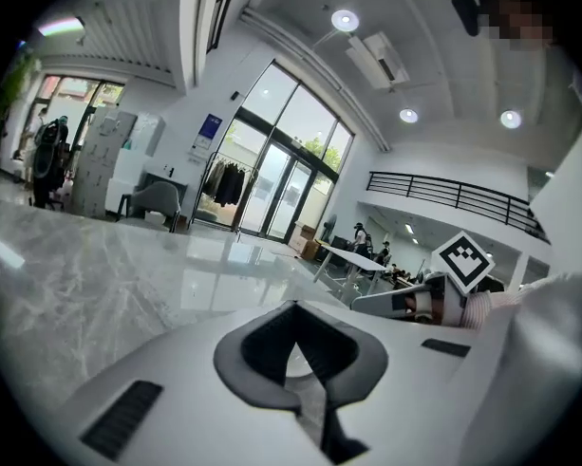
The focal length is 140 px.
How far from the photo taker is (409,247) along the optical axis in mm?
5869

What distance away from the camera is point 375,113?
3.68 meters

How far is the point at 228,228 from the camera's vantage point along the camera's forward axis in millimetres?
3252

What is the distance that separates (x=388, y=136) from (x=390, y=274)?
6.22 m

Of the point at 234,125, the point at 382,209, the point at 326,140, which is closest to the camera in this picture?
the point at 234,125

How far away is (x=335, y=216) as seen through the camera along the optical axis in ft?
13.66

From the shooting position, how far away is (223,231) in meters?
3.11

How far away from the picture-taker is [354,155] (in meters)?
4.05

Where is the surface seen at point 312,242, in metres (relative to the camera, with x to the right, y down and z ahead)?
(0.548, 0.240, 3.569)

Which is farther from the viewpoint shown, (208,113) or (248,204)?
(248,204)

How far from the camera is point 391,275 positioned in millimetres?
6022

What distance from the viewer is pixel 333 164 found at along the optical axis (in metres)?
4.19

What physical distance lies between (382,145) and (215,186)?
5.54m

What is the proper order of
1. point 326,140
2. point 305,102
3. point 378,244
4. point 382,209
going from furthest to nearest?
point 378,244 > point 382,209 > point 326,140 > point 305,102

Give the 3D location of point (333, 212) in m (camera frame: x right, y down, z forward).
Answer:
(1.320, -0.648, 4.307)

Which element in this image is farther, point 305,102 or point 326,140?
point 326,140

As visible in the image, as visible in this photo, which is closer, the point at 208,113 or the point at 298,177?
the point at 208,113

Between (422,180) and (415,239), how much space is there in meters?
3.52

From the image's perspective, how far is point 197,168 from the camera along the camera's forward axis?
2316mm

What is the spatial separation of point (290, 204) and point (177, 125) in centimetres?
314.7

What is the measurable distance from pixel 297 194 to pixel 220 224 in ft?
7.14

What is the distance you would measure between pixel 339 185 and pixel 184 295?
461.7 centimetres

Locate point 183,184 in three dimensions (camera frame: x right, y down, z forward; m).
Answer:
(-1.907, -0.859, 2.152)
